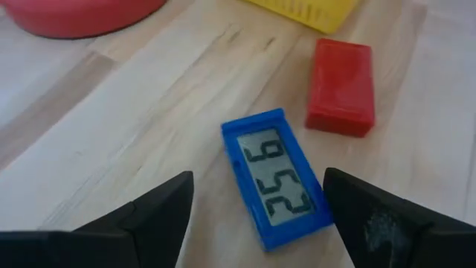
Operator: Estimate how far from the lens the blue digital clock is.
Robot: Approximately 11.1cm.
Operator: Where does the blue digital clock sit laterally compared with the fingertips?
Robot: 0.7cm right.
